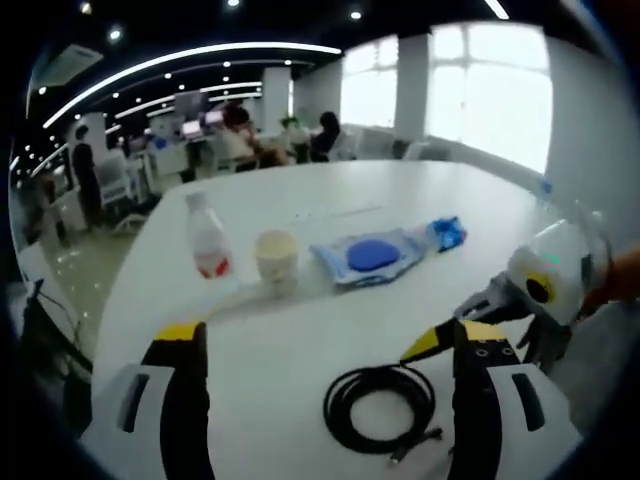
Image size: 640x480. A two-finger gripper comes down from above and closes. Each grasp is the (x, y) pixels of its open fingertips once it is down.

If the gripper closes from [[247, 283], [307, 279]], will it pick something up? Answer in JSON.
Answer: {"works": false, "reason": "slips"}

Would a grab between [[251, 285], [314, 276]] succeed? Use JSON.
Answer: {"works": false, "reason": "slips"}

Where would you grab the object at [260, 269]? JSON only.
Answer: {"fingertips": [[249, 264], [304, 257]]}

